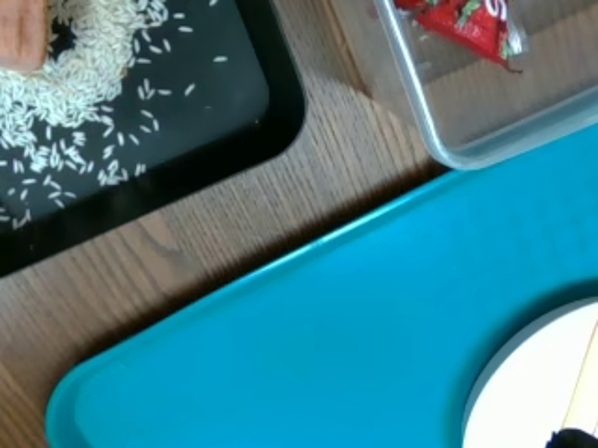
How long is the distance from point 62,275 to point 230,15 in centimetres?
16.3

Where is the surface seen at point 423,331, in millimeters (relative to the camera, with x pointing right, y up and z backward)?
(76, -67, -382)

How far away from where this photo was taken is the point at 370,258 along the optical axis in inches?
14.07

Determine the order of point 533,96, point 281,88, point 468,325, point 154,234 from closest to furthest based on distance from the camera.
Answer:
point 281,88 < point 154,234 < point 533,96 < point 468,325

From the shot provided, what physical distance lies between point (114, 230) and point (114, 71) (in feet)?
0.27

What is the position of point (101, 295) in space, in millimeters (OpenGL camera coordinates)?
(-110, -40, -330)

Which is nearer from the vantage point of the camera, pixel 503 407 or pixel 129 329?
pixel 129 329

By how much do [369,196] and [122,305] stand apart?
0.498 ft

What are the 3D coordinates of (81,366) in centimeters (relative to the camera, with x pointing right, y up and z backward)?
(-12.2, -8.0, -32.9)

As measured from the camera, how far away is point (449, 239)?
0.36m

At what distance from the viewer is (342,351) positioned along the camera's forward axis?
1.227 ft

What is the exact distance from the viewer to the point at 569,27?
0.34 metres

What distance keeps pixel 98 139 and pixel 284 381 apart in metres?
0.18

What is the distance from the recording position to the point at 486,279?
0.38 metres

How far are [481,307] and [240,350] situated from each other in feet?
0.50

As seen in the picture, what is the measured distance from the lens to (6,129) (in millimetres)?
288

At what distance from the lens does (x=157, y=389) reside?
1.166ft

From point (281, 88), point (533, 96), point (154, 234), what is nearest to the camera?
point (281, 88)

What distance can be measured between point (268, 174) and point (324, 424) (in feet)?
0.56

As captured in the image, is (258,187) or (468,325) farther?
(468,325)

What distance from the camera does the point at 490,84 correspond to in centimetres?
34.1

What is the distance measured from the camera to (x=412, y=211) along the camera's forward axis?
35.4cm

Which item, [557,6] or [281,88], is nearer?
[281,88]
